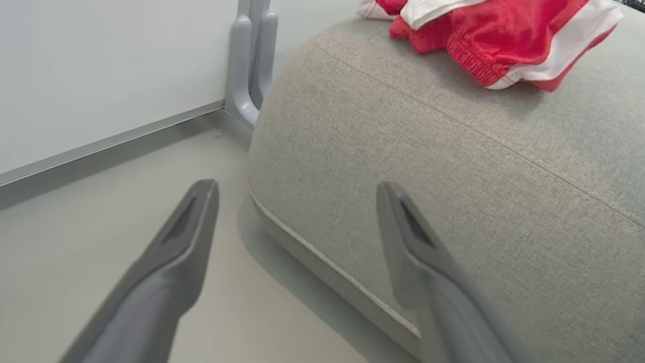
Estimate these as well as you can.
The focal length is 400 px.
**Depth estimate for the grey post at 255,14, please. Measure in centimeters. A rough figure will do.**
67 centimeters

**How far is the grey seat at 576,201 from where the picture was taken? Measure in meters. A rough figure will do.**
0.32 meters

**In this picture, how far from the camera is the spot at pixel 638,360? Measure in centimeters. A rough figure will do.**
31 centimeters

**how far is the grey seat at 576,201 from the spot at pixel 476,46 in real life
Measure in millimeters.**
147 millimeters

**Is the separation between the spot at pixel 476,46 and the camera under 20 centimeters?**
no

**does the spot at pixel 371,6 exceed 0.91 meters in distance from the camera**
no

